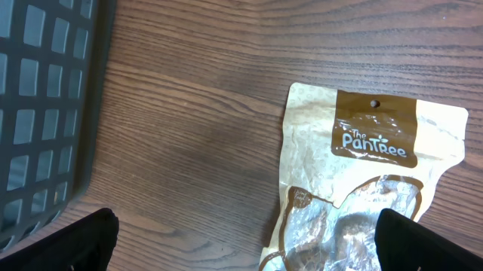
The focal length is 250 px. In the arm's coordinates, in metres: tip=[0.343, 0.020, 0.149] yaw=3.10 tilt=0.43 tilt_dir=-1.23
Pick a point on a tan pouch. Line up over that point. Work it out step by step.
Tan pouch: at (373, 145)
Spot straight below the gripper: (267, 160)
Error right in the picture ≈ 0.092 m
Error up in the picture ≈ 0.021 m
Picture right, in the arm's axes = (cos(yaw), sin(yaw)) = (cos(3.10), sin(3.10)) = (-0.999, 0.042)
Picture up, in the arm's axes = (-sin(yaw), cos(yaw)) = (-0.042, -0.999)
Move = error right × picture right + error up × picture up = 0.092 × (-0.999, 0.042) + 0.021 × (-0.042, -0.999) = (-0.093, -0.017) m
Target = tip + move = (0.343, 0.020) + (-0.093, -0.017) = (0.250, 0.003) m
Length of the move = √((-0.093)² + (-0.017)²) = 0.095 m
Already lined up (within 0.02 m)? 0.095 ≥ 0.02, so no
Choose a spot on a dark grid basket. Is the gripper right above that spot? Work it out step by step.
Dark grid basket: at (54, 30)
Spot straight below the gripper: (267, 160)
Error right in the picture ≈ -0.158 m
Error up in the picture ≈ 0.109 m
Picture right, in the arm's axes = (cos(yaw), sin(yaw)) = (cos(3.10), sin(3.10)) = (-0.999, 0.042)
Picture up, in the arm's axes = (-sin(yaw), cos(yaw)) = (-0.042, -0.999)
Move = error right × picture right + error up × picture up = -0.158 × (-0.999, 0.042) + 0.109 × (-0.042, -0.999) = (0.153, -0.116) m
Target = tip + move = (0.343, 0.020) + (0.153, -0.116) = (0.496, -0.096) m
Length of the move = √(0.153² + (-0.116)²) = 0.192 m
Lined up (within 0.02 m)? 0.192 ≥ 0.02, so no
